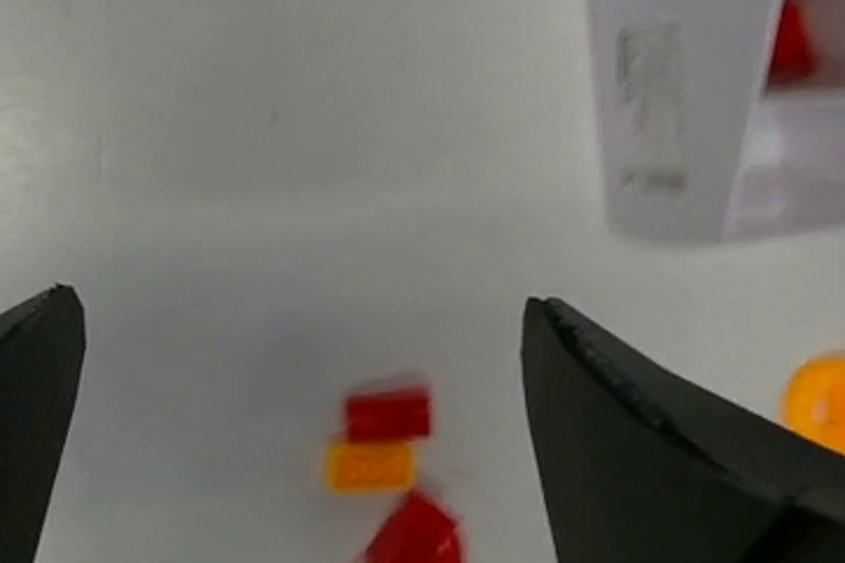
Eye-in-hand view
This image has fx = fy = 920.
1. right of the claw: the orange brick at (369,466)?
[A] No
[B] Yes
B
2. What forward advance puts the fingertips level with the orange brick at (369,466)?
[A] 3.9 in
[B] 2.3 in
B
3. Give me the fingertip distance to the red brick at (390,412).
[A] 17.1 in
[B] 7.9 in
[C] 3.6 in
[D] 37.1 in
B
